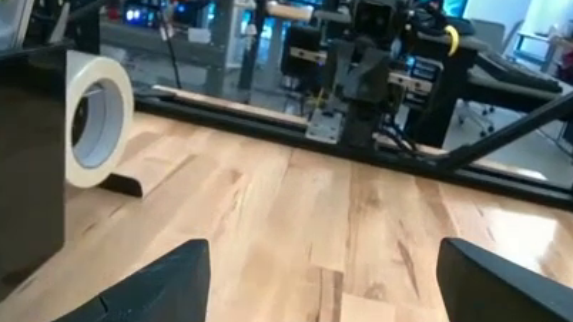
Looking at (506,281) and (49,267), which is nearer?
(506,281)

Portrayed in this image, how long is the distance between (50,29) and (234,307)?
229 mm

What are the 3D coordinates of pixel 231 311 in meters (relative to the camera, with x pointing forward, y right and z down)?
(0.349, -0.042, 0.115)

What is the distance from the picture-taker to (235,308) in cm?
35.3

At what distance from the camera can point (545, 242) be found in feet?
1.90

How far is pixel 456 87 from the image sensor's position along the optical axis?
1.21 metres

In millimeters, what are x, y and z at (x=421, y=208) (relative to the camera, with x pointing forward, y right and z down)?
(604, 176, 63)

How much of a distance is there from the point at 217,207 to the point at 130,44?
204.7 centimetres

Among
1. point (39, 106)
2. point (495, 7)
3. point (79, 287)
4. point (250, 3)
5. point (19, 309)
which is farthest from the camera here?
point (495, 7)

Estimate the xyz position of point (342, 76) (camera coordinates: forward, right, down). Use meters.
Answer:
(0.508, 0.061, -0.092)

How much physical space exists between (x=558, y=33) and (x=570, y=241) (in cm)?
451.1

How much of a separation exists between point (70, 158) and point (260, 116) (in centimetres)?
44.9

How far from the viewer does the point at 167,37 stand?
2.15 m

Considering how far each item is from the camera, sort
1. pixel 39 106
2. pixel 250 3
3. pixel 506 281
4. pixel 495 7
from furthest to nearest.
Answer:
pixel 495 7, pixel 250 3, pixel 39 106, pixel 506 281

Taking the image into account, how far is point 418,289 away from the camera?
426mm

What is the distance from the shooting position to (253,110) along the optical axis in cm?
88.1

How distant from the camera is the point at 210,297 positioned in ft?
1.18

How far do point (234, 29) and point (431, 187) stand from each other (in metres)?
1.79

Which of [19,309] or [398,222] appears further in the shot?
[398,222]

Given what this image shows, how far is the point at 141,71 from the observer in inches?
99.12

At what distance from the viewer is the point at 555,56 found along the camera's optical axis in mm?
4372

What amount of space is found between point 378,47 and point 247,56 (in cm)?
232.1

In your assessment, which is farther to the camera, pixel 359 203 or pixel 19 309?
pixel 359 203
